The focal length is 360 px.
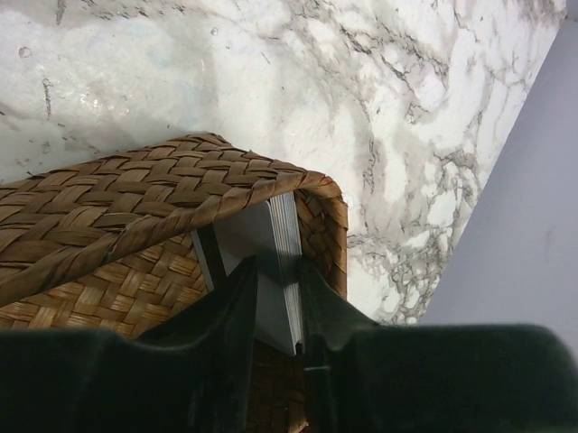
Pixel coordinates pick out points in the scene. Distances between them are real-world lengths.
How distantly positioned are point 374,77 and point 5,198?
0.201m

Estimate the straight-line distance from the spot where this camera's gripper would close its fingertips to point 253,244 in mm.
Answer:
19

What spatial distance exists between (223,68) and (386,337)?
0.502 ft

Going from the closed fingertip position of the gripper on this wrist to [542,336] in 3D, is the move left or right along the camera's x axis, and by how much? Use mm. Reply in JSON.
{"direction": "right", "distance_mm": 29}

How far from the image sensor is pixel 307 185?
0.103 m

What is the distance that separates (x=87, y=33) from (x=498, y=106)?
37.1 centimetres

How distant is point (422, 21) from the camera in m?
0.237

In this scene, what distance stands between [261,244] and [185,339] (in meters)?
0.066

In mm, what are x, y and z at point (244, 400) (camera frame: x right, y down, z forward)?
(-14, 53, 102)

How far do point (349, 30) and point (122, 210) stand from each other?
170 mm

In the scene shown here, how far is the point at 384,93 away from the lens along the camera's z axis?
0.235m

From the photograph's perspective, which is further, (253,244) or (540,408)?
(253,244)

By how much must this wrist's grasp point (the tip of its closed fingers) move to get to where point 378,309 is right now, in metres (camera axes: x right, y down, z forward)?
(0.086, 0.065, 0.179)

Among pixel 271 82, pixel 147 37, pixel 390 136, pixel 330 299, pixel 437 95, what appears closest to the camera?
pixel 330 299

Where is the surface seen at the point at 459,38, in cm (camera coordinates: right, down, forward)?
(13.0, -14.1, 27.3)

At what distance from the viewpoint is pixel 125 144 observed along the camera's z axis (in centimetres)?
14.1

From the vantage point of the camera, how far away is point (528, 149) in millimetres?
400

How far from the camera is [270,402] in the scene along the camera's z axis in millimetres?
152

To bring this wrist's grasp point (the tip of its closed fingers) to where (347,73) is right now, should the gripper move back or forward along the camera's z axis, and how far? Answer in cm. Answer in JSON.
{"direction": "forward", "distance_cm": 5.9}

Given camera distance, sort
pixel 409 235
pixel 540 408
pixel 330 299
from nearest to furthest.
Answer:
pixel 540 408
pixel 330 299
pixel 409 235

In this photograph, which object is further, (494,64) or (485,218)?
(485,218)

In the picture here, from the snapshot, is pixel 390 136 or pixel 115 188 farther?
pixel 390 136

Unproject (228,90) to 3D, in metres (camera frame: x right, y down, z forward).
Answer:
(-0.029, -0.059, 0.163)

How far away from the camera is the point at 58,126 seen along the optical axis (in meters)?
0.125

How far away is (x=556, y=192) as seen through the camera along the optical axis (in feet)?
1.222

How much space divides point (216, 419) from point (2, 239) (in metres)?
0.063

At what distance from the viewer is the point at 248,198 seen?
92 mm
